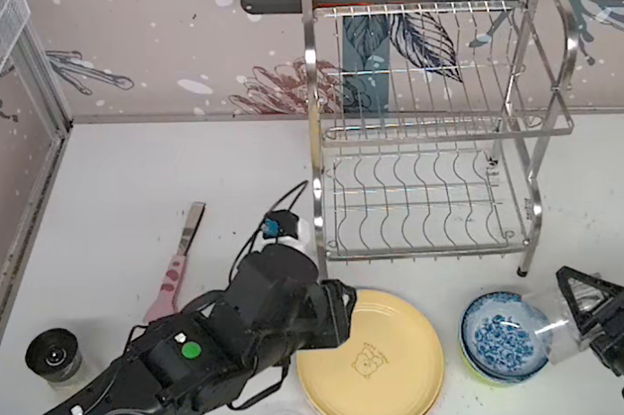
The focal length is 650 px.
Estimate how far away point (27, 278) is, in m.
1.032
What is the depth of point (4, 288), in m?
1.067
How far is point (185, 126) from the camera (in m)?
1.238
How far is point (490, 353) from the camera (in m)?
0.880
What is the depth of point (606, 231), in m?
1.071
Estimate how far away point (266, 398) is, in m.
0.619
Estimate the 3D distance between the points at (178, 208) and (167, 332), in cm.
57.6
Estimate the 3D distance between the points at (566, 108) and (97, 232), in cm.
74.4
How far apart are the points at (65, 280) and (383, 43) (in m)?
0.661
